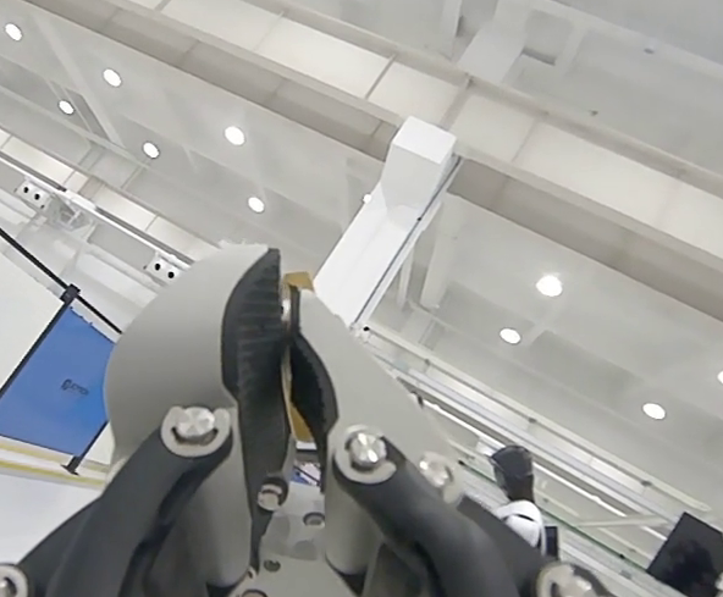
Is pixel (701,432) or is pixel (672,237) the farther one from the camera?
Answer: pixel (701,432)
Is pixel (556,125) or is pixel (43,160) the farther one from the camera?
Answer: pixel (43,160)
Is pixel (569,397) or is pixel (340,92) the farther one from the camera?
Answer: pixel (569,397)
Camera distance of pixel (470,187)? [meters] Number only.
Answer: 8.02
